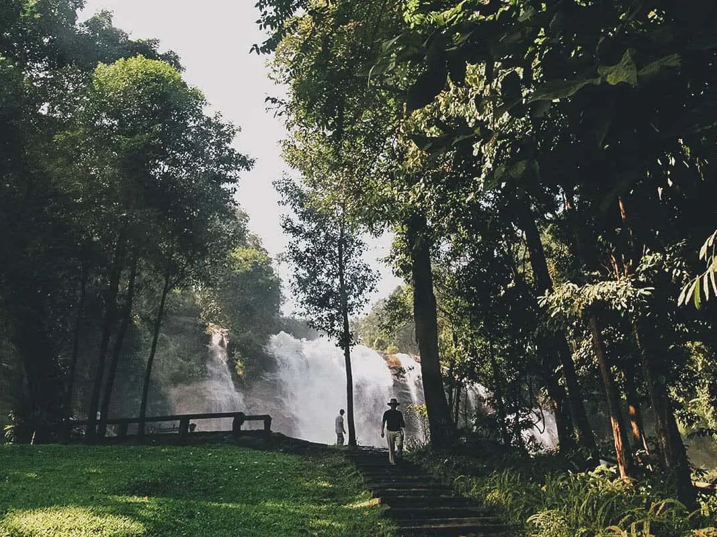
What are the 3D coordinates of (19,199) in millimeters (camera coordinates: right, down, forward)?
(-11239, -2282, 17167)

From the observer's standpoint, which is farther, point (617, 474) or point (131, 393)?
point (131, 393)

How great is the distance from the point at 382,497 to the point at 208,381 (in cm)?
3053

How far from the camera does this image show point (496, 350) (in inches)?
676

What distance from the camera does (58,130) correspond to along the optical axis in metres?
19.2

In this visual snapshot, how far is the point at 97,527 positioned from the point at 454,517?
502 cm

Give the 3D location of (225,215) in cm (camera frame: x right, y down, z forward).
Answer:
(-607, -241, 2392)

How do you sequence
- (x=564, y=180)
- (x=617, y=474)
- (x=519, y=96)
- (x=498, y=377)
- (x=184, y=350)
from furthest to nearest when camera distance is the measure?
(x=184, y=350) > (x=498, y=377) > (x=617, y=474) > (x=564, y=180) > (x=519, y=96)

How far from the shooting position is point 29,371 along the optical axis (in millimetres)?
18374

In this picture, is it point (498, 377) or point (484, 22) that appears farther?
point (498, 377)

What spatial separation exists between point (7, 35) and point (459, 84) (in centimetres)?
2601

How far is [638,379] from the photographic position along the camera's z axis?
13.3m

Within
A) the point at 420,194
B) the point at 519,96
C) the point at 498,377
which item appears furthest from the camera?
the point at 498,377

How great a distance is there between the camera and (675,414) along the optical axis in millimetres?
15248

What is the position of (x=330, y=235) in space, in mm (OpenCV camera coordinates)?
(-1227, -1441, 23317)

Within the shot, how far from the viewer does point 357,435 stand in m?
34.5

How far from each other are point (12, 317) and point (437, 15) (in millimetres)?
19722

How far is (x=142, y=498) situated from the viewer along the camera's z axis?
8.36 m

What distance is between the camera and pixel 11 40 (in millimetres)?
21892

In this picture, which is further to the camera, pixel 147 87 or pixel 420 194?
pixel 147 87

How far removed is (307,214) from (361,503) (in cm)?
1564

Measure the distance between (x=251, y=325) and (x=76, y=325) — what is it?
25.0 meters

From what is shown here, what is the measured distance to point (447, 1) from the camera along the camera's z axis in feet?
8.60
